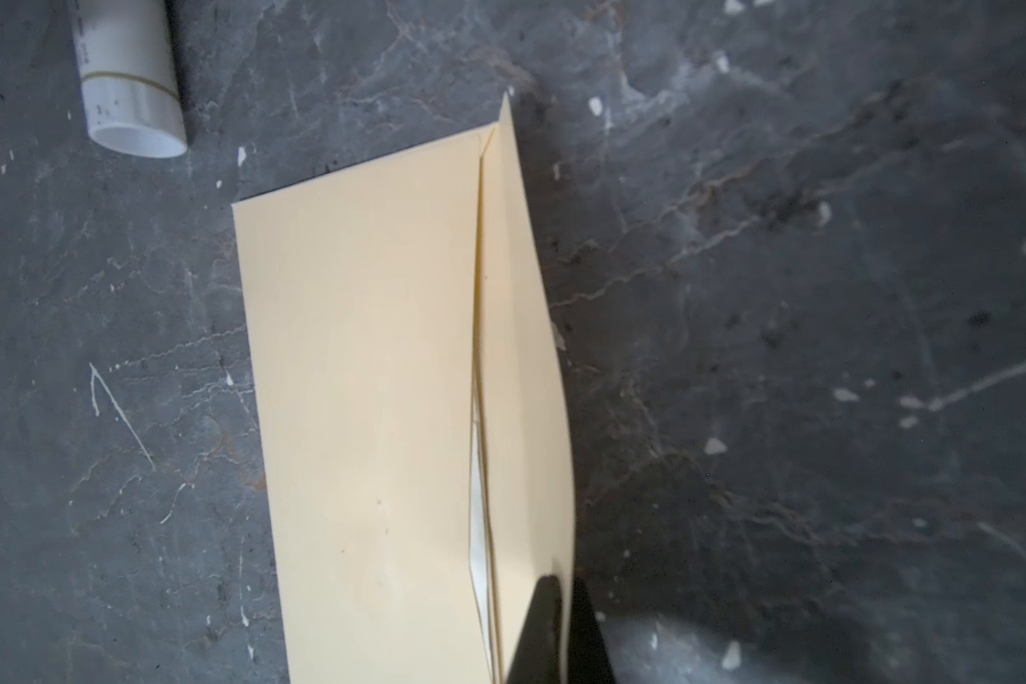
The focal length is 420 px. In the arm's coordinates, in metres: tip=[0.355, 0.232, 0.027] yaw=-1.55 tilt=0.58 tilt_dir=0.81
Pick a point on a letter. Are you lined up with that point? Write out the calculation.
Letter: pixel (477, 501)
Spot straight below the gripper: (583, 562)
Gap right in the image ≈ -0.032 m
Gap up in the image ≈ 0.011 m
Image right, in the arm's axes = (cos(yaw), sin(yaw)) = (cos(-1.55), sin(-1.55)) = (0.021, -1.000)
Image up, in the arm's axes = (-sin(yaw), cos(yaw)) = (1.000, 0.021)
Move = gap right × image right + gap up × image up = -0.032 × (0.021, -1.000) + 0.011 × (1.000, 0.021) = (0.010, 0.032) m
New position = tip + move = (0.355, 0.232) + (0.010, 0.032) = (0.365, 0.264) m
Distance to move = √(0.010² + 0.032²) = 0.034 m
Lined up (within 0.02 m)? 0.034 ≥ 0.02, so no
